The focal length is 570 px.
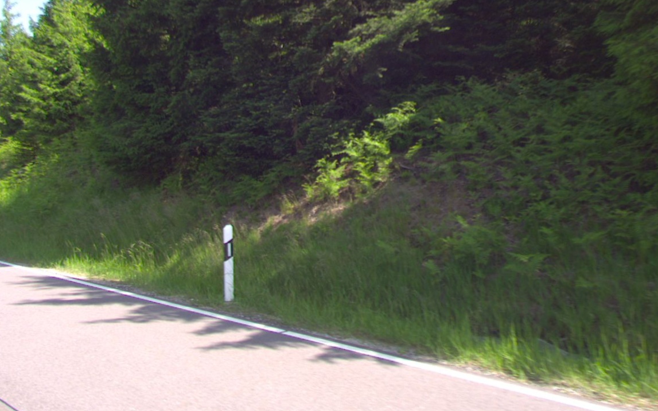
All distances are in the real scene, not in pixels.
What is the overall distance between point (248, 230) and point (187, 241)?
1.58 meters

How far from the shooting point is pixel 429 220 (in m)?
9.19

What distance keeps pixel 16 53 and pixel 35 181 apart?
58.1 feet

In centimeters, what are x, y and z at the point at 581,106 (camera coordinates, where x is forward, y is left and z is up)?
(943, -418, 159)

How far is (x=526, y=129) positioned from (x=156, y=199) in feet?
30.7

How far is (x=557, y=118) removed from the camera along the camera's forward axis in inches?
363

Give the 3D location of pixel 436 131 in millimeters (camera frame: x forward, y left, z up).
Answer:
(11415, -2156, 1444)

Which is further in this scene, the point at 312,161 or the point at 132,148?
the point at 132,148

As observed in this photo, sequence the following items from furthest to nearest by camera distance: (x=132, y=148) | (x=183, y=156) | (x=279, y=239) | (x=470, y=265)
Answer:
(x=183, y=156), (x=132, y=148), (x=279, y=239), (x=470, y=265)

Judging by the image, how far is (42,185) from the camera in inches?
812

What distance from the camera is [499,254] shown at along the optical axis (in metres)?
7.80

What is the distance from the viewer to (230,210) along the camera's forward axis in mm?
12957

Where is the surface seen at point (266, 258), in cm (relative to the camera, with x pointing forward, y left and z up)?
(1002, 109, -88)

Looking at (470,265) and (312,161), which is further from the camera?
(312,161)

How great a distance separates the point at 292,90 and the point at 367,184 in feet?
9.23

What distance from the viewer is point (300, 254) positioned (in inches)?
381

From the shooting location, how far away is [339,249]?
948 cm

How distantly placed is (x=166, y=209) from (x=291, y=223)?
14.8 feet

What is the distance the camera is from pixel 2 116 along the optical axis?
1359 inches

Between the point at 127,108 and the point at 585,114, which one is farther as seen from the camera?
the point at 127,108

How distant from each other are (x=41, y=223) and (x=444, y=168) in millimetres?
14130

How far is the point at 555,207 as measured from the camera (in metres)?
7.85

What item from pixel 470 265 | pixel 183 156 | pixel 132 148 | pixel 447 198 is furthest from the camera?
pixel 183 156
